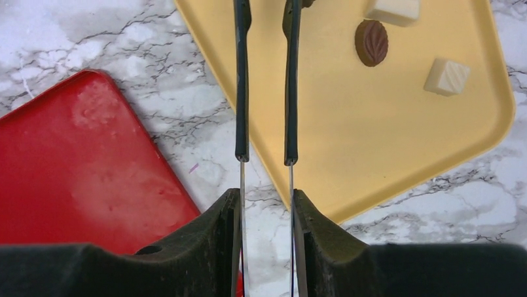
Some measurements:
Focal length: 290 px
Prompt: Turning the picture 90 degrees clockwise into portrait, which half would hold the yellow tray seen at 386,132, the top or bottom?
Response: bottom

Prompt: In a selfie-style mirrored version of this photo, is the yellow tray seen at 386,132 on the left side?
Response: yes

